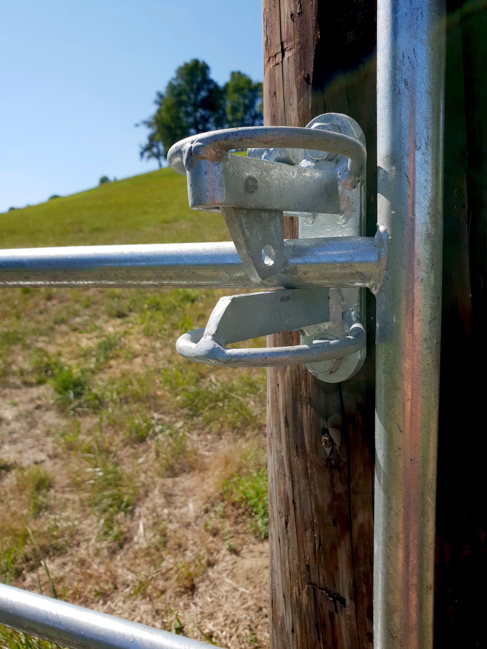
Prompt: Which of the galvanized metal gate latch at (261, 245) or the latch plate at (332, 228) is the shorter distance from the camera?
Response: galvanized metal gate latch

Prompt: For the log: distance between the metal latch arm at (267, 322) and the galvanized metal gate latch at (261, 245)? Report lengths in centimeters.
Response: 7.0

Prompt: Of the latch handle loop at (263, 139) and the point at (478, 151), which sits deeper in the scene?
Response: point at (478, 151)

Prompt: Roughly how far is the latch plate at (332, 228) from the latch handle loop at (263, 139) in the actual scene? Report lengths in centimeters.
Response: 19.7

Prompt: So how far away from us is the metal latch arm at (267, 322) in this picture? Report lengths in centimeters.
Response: 51.6

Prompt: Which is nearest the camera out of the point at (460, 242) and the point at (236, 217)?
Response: point at (236, 217)

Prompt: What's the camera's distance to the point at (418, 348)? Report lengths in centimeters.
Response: 47.5

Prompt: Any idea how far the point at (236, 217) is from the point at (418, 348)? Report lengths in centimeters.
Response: 16.6

